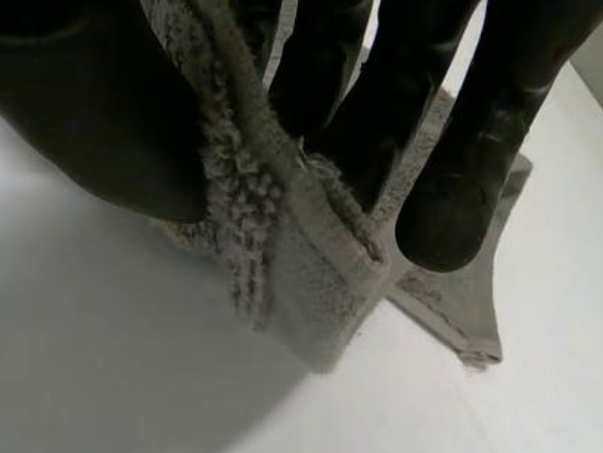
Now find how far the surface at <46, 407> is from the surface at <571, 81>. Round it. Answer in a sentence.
A string stretched from the surface at <571, 81> to the surface at <46, 407> would measure 68 cm.
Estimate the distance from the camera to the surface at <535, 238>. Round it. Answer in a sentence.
From where the picture was taken, the surface at <535, 238> is about 39 cm away.
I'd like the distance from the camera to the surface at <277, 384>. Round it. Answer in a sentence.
Measured from the camera, the surface at <277, 384> is 18 cm away.
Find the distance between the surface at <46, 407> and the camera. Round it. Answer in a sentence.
The surface at <46, 407> appears at a camera distance of 14 cm.
